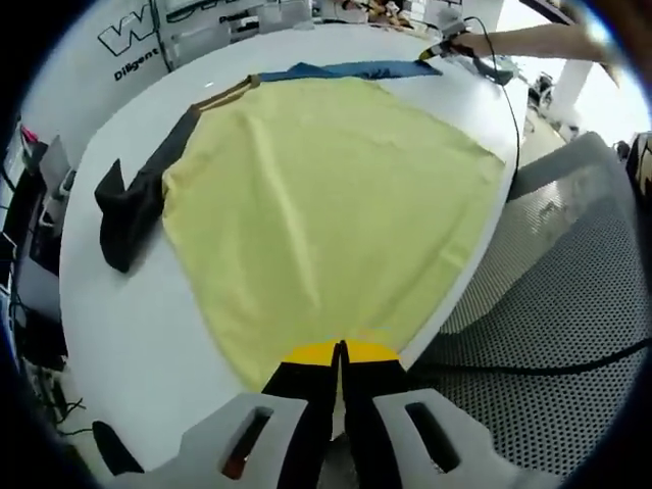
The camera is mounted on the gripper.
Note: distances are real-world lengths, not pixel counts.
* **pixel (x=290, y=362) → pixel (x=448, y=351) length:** 11 cm
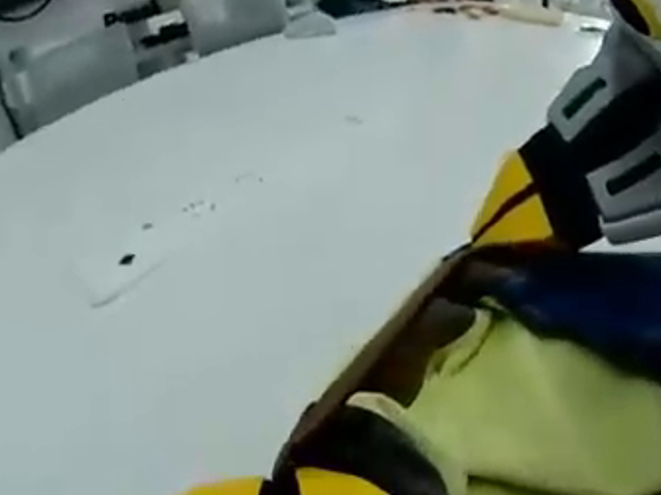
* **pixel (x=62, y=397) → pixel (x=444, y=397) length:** 16 cm
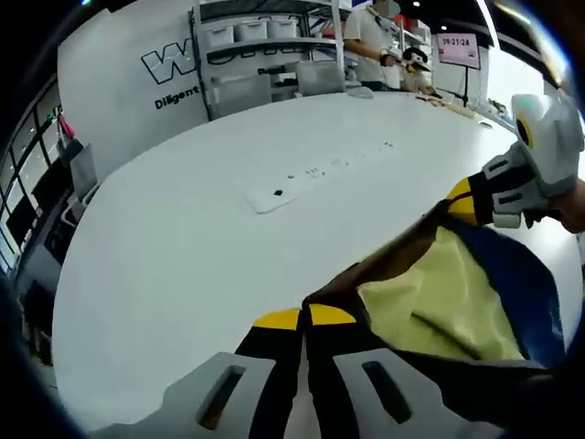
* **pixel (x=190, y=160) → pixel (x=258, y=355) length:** 39 cm
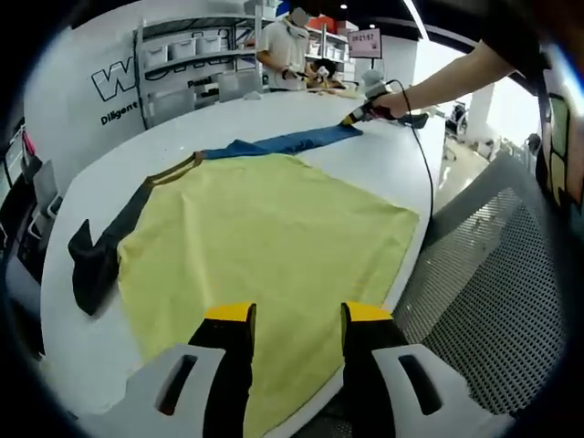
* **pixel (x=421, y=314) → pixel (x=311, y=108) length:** 82 cm
